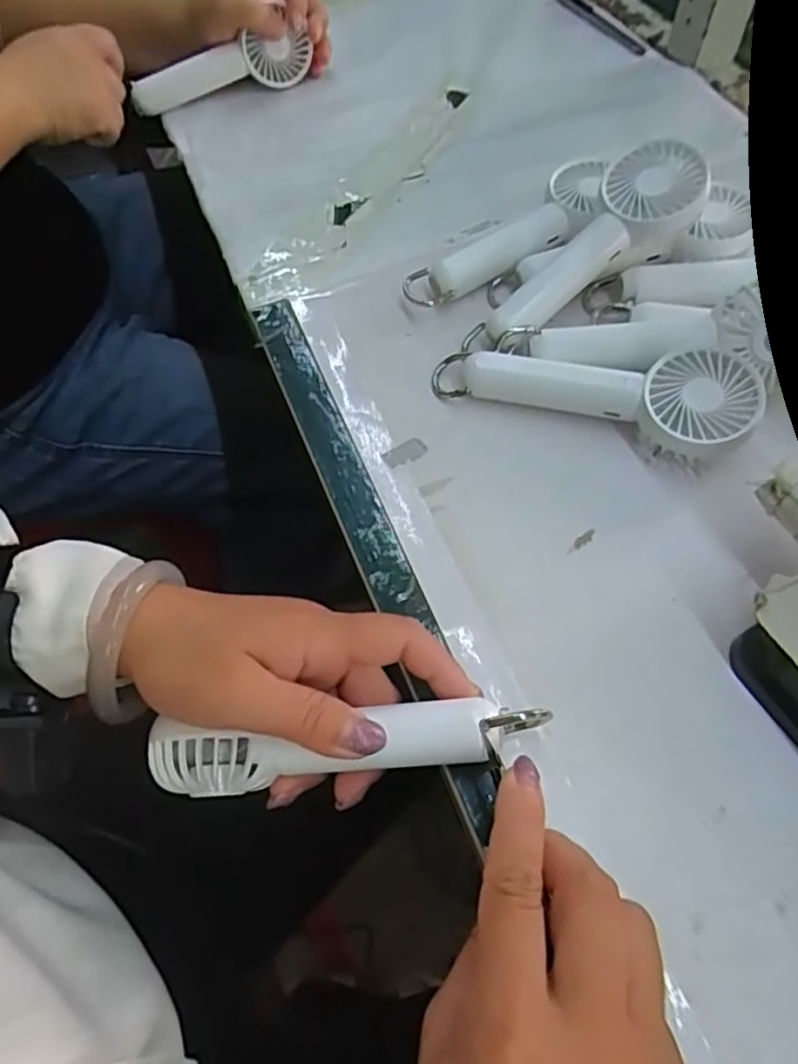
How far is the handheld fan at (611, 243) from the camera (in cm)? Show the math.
Edges: (493, 341), (696, 149)
True span ≈ 16.4 cm
Apparent span = √((696 - 493)² + (341 - 149)²) = 279 px
Focal length ≈ 670 px
Distance = focal length × true span / apparent span = 670 × 16.4 / 279 = 39.4 cm
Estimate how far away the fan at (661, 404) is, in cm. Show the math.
Edges: (434, 391), (765, 391)
True span ≈ 17.3 cm
Apparent span = 765 - 434 = 331 px
Distance = focal length × true span / apparent span = 670 × 17.3 / 331 = 35.0 cm
